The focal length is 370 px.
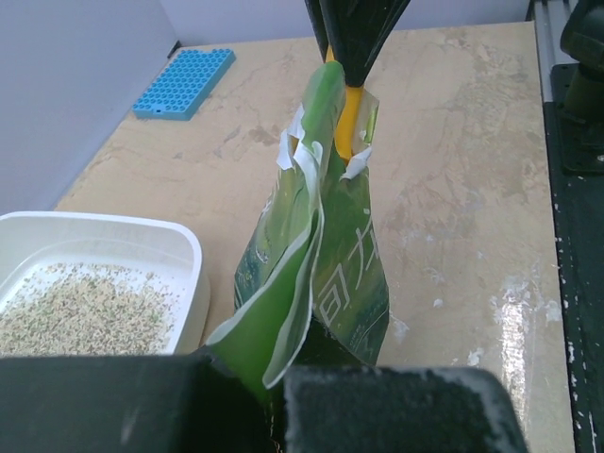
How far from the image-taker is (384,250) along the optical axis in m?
0.411

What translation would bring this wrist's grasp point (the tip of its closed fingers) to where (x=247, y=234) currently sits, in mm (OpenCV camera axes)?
(-68, -18, 317)

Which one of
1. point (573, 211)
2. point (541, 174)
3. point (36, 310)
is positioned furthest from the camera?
point (36, 310)

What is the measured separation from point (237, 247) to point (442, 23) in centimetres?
56.1

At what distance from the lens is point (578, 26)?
1.212ft

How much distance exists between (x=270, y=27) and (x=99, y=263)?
583 millimetres

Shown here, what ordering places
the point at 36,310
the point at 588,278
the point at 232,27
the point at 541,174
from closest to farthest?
the point at 588,278 < the point at 541,174 < the point at 36,310 < the point at 232,27

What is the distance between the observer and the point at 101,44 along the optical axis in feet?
2.241

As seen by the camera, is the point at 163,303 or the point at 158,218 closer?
the point at 163,303

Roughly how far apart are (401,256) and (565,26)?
29.7 centimetres

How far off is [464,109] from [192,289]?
0.431m

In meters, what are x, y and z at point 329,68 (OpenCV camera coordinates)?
(0.008, -0.060, 0.136)

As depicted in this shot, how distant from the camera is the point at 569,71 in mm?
495

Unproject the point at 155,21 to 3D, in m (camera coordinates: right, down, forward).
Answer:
(-0.335, -0.457, 0.799)

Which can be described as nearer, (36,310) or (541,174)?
(541,174)

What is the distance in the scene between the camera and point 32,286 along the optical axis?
19.48 inches

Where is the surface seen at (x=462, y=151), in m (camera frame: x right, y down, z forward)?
(0.199, -0.100, 0.470)

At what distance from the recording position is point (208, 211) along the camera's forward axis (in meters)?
0.504

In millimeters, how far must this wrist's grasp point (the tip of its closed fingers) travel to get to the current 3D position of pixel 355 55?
131

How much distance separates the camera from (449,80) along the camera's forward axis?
55.5 centimetres

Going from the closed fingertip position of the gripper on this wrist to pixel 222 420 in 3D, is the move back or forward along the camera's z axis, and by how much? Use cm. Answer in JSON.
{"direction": "back", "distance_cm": 10.0}

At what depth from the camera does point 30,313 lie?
1.540 feet

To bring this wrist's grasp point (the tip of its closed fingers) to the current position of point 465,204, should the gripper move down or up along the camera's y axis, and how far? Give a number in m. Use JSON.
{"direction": "up", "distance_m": 0.053}

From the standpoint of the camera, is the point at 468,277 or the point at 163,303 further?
the point at 163,303

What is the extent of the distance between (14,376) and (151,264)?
0.461m

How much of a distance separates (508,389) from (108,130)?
0.742 meters

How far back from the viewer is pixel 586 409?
0.940 feet
